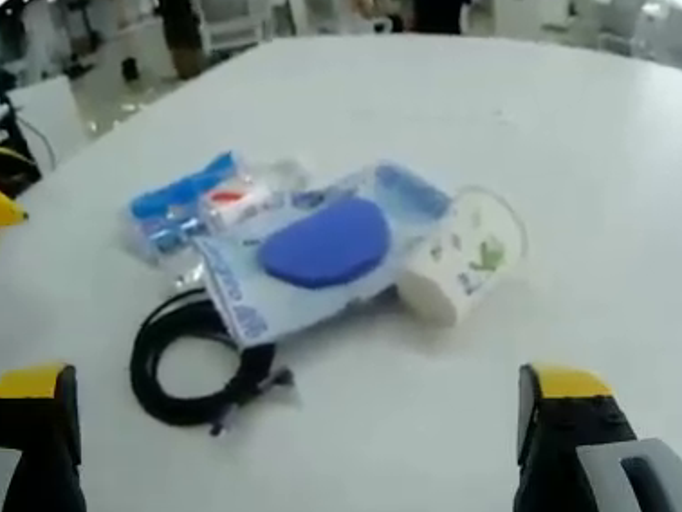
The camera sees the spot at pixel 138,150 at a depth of 21 inches.
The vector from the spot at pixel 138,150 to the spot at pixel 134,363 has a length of 17 inches.
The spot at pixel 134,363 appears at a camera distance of 9 inches.
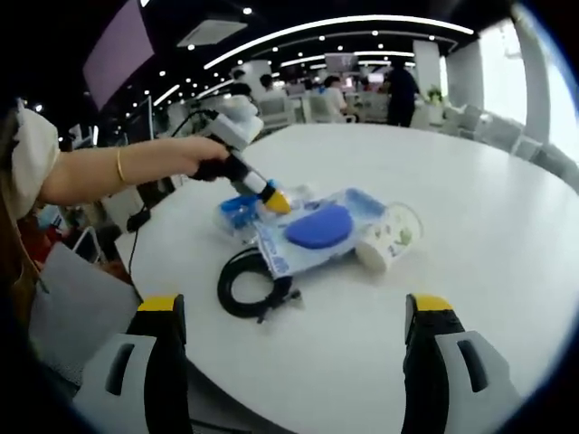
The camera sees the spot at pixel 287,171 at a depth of 21 inches.
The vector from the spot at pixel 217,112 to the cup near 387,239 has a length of 11 inches.
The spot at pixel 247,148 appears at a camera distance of 33 inches.
